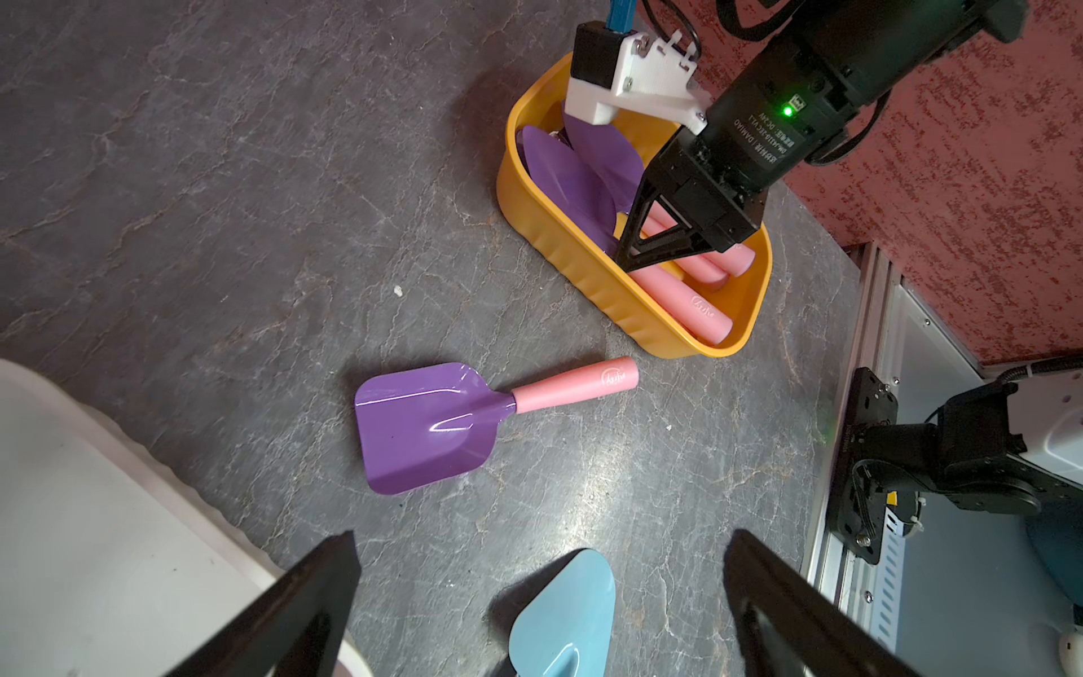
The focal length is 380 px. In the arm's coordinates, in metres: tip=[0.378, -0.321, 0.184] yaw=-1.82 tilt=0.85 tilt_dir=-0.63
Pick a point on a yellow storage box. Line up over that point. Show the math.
Yellow storage box: at (586, 263)
Spot straight below the gripper: (434, 497)
Offset right in the image ≈ 0.092 m
Offset up in the image ≈ 0.152 m
Image right, in the arm's axes = (cos(yaw), sin(yaw)) = (cos(-1.82), sin(-1.82)) = (-0.247, -0.969)
Image up, in the arm's axes = (-sin(yaw), cos(yaw)) = (0.969, -0.247)
Move = offset right * image right + offset up * image up = 0.092 * (-0.247, -0.969) + 0.152 * (0.969, -0.247) = (0.125, -0.127) m
New position = tip + move = (0.378, -0.321) + (0.125, -0.127) = (0.503, -0.448) m
Distance to move = sqrt(0.125^2 + (-0.127)^2) = 0.178 m
Lined up to begin with (within 0.02 m)? 0.178 >= 0.02, so no
